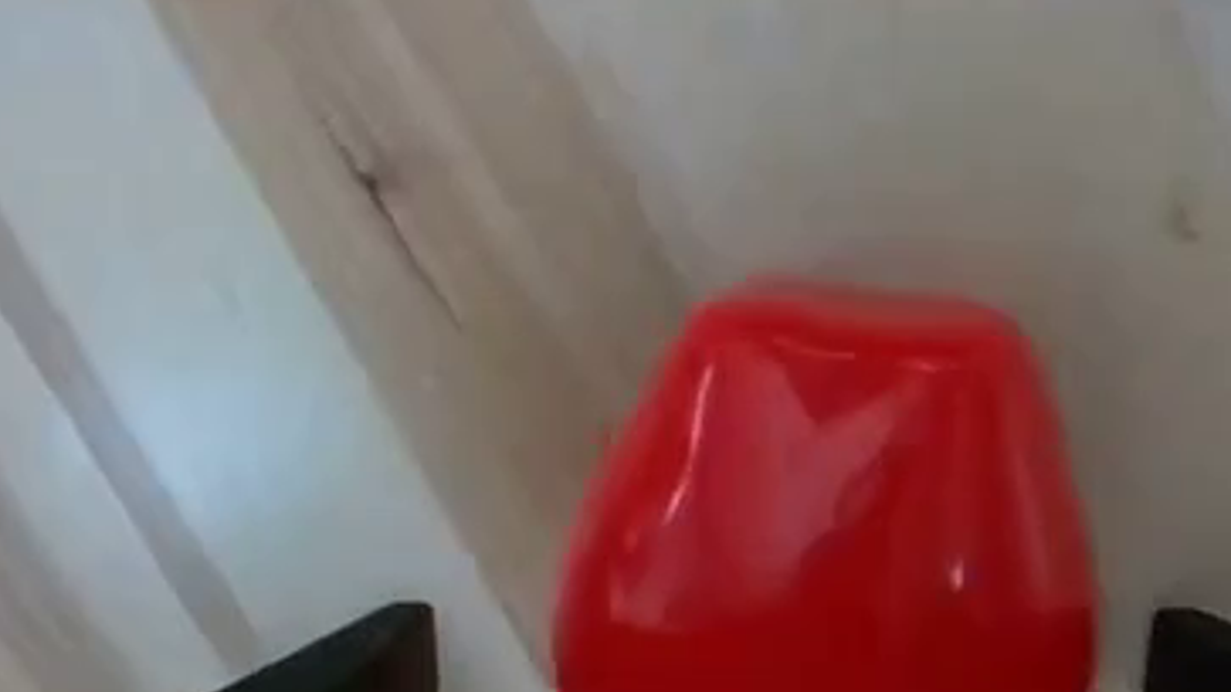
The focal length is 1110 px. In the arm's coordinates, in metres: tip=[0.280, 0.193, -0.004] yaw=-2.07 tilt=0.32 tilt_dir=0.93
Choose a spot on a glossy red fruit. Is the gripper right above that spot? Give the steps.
Glossy red fruit: pixel (829, 578)
Going straight down, the gripper lands at: (803, 653)
Offset right in the picture ≈ 0.004 m
Offset up in the picture ≈ 0.013 m
Picture right, in the arm's axes = (cos(yaw), sin(yaw)) = (cos(-2.07), sin(-2.07)) = (-0.479, -0.878)
Picture up, in the arm's axes = (-sin(yaw), cos(yaw)) = (0.878, -0.479)
Move = offset right · picture right + offset up · picture up = 0.004 · (-0.479, -0.878) + 0.013 · (0.878, -0.479) = (0.009, -0.010) m
Target = tip + move = (0.280, 0.193) + (0.009, -0.010) = (0.289, 0.183) m
Length of the move = √(0.009² + (-0.010)²) = 0.013 m
Lined up (within 0.02 m)? 0.013 < 0.02, so yes
